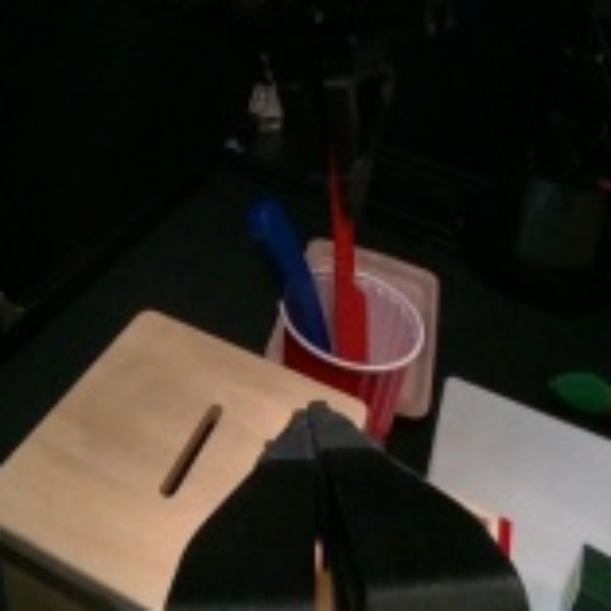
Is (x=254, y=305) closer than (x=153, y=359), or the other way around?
(x=153, y=359)

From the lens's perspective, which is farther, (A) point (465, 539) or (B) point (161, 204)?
(B) point (161, 204)

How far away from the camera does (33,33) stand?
537 mm

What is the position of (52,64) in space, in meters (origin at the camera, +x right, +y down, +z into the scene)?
(-0.241, -0.172, 0.567)

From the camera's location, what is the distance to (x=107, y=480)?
0.998ft

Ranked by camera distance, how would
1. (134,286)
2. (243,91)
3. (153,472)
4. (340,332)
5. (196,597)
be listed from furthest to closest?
(243,91), (134,286), (340,332), (153,472), (196,597)

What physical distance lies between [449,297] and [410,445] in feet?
0.758

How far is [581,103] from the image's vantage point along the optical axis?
0.716m

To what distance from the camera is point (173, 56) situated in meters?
0.738

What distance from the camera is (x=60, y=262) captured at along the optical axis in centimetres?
63.1

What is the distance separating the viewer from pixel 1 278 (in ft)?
1.832

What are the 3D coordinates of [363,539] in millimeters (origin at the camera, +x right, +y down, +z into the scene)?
(9, 27, 91)

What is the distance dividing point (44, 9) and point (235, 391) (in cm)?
35.8

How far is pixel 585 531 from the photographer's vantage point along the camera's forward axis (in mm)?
482

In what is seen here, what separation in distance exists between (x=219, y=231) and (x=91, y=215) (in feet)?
0.570

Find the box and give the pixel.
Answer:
[157,480]

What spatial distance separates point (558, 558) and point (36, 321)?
494 mm

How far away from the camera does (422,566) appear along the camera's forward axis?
3.11 inches
